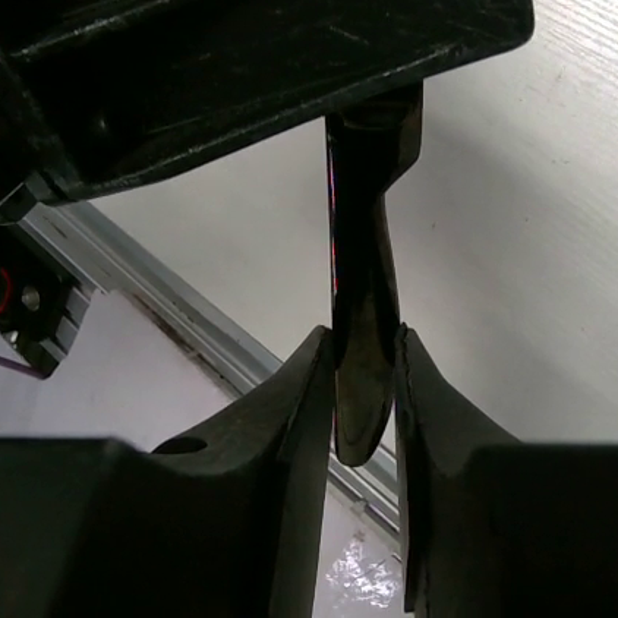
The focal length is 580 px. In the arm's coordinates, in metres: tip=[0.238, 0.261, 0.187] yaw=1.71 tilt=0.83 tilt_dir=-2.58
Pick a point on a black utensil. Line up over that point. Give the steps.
Black utensil: at (366, 281)
Going straight down, the gripper lands at: (367, 338)
Offset right in the image: about 0.006 m
Offset up in the image: about 0.017 m
Image right, in the arm's axes = (cos(yaw), sin(yaw)) = (cos(1.71), sin(1.71)) = (-0.139, 0.990)
Image up, in the arm's axes = (-sin(yaw), cos(yaw)) = (-0.990, -0.139)
Move = offset right * image right + offset up * image up = 0.006 * (-0.139, 0.990) + 0.017 * (-0.990, -0.139) = (-0.018, 0.004) m
Target = tip + move = (0.238, 0.261) + (-0.018, 0.004) = (0.220, 0.265) m
Distance to move = sqrt((-0.018)^2 + 0.004^2) = 0.018 m
Lined up before moving (within 0.02 m)? 0.018 < 0.02, so yes
